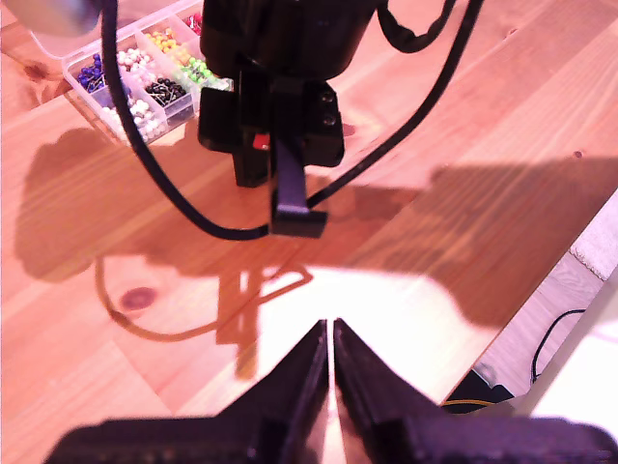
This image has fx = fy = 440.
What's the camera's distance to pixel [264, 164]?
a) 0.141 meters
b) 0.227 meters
b
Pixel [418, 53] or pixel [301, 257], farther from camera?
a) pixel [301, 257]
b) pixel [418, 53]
b
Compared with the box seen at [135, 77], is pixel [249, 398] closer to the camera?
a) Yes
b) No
a
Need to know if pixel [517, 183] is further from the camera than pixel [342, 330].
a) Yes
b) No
a
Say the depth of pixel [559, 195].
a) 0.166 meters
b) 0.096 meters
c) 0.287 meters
c
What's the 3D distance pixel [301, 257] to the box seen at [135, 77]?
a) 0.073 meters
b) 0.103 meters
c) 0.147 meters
c
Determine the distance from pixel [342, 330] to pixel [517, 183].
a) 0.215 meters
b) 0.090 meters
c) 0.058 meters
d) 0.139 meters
a
